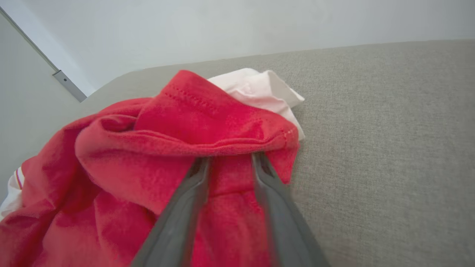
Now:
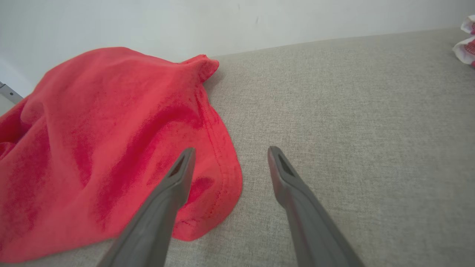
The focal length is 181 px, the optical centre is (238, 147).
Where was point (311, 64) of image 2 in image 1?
[435, 57]
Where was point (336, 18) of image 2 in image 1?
[427, 12]
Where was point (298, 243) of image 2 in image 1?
on the gripper
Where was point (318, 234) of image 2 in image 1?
on the gripper
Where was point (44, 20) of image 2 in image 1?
[106, 12]
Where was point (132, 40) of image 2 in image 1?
[191, 33]
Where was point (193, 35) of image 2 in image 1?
[257, 27]
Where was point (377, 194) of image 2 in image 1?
out of view
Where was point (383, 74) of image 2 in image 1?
out of view
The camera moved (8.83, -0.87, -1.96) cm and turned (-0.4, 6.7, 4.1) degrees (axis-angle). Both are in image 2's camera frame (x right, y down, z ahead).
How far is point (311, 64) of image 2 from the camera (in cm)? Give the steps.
Match in image 1: (435, 57)
Lens distortion: too large to triangulate
Estimated depth ≈ 22.0 cm
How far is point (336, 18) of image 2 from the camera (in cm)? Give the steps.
Match in image 1: (427, 12)
Lens distortion: too large to triangulate
Estimated depth ≈ 35.4 cm
